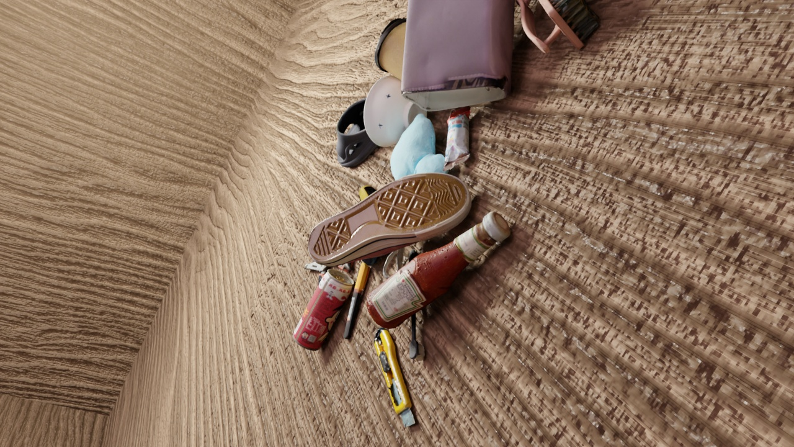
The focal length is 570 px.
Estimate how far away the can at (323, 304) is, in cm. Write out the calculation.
Edges: (343, 271), (304, 348)
Physical size across the view ≈ 14.5 cm
Apparent size = √((343 - 304)² + (348 - 271)²) = 86 px
Depth = focal length · physical size / apparent size = 570 · 14.5 / 86 = 96.1 cm
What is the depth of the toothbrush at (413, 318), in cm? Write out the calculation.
Edges: (413, 250), (413, 359)
Physical size across the view ≈ 14.4 cm
Apparent size = 359 - 250 = 109 px
Depth = focal length · physical size / apparent size = 570 · 14.4 / 109 = 75.3 cm
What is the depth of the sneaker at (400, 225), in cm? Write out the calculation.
Edges: (307, 246), (469, 190)
Physical size across the view ≈ 23.5 cm
Apparent size = √((469 - 307)² + (246 - 190)²) = 171 px
Depth = focal length · physical size / apparent size = 570 · 23.5 / 171 = 78.3 cm
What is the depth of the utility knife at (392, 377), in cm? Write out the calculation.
Edges: (379, 328), (408, 427)
Physical size across the view ≈ 13.1 cm
Apparent size = √((408 - 379)² + (427 - 328)²) = 103 px
Depth = focal length · physical size / apparent size = 570 · 13.1 / 103 = 72.5 cm
